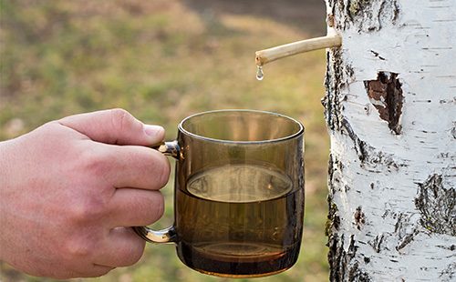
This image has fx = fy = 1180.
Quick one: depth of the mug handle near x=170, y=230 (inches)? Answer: Close to 28.3 inches.
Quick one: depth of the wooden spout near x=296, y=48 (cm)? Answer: The camera is 68.5 centimeters from the wooden spout near x=296, y=48.
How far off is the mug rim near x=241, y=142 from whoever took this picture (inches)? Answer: Close to 26.6 inches.
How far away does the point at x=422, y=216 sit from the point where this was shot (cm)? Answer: It's roughly 67.7 centimeters from the lens.
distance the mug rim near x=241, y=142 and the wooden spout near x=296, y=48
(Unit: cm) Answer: My estimate is 6.4 centimeters.
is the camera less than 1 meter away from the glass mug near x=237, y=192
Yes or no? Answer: Yes
